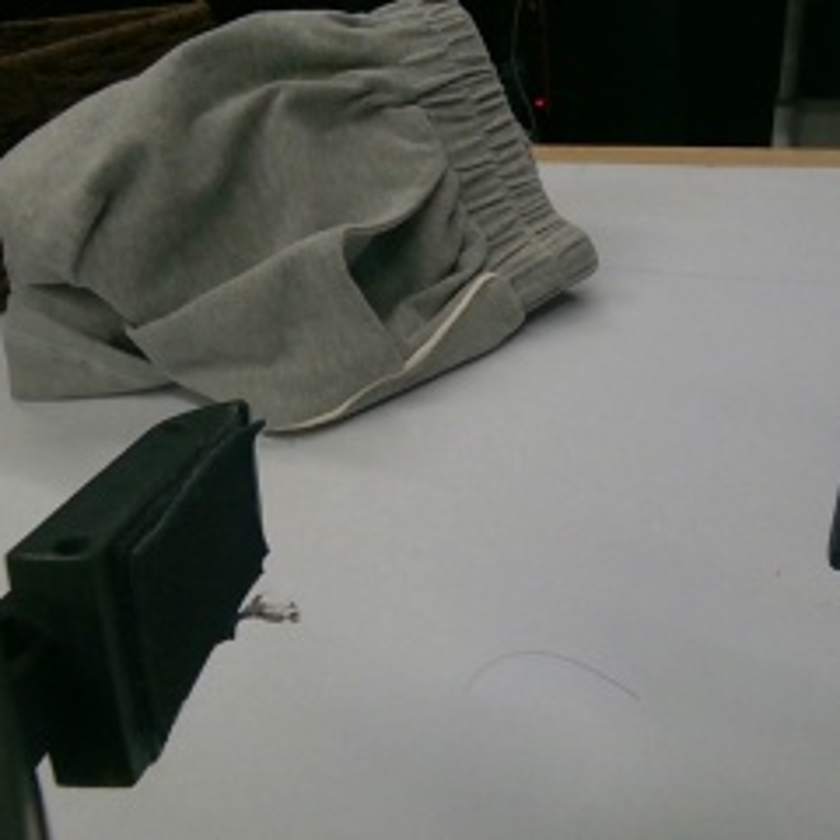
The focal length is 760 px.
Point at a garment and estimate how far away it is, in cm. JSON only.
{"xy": [281, 232], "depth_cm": 30.3}
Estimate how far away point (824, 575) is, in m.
0.198
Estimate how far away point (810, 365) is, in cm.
28.0
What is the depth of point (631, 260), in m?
0.372
